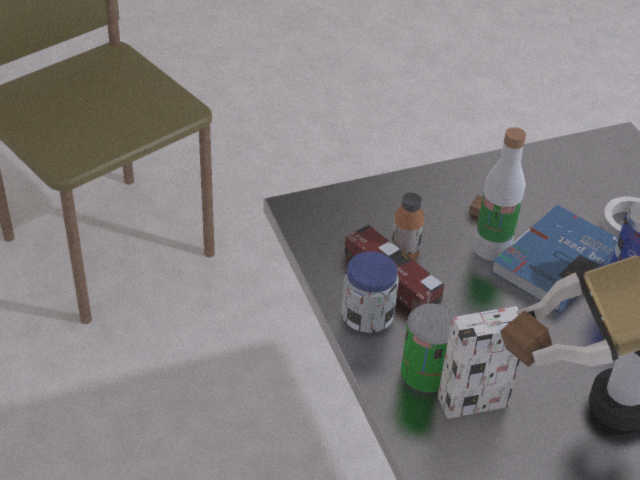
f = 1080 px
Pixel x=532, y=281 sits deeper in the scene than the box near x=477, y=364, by 0.8 ft.
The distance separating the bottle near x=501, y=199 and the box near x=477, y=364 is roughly 1.0 ft.
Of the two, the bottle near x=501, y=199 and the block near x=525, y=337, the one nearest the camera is the block.
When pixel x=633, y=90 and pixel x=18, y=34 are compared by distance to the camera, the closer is pixel x=18, y=34.
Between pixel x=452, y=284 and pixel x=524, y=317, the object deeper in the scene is pixel x=452, y=284.
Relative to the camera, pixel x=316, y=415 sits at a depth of 8.2 ft.
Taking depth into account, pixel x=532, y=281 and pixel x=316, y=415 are 3.2 ft apart.
